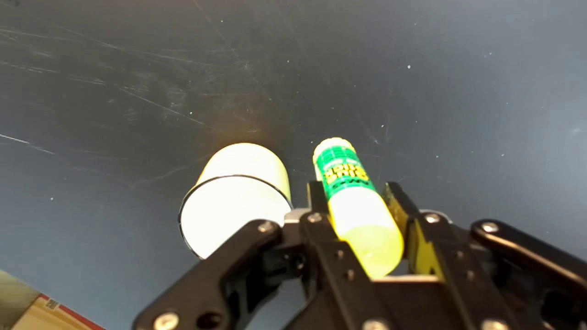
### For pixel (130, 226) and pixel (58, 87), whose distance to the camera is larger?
Pixel (130, 226) is further.

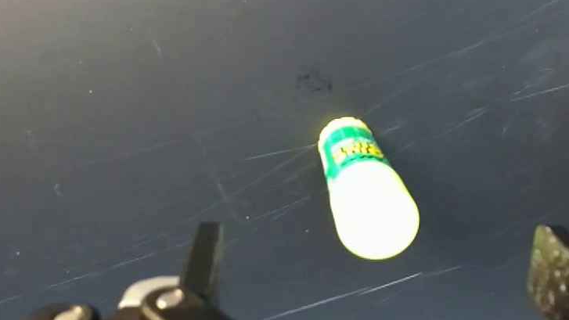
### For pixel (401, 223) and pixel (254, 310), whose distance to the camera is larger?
Pixel (254, 310) is further.

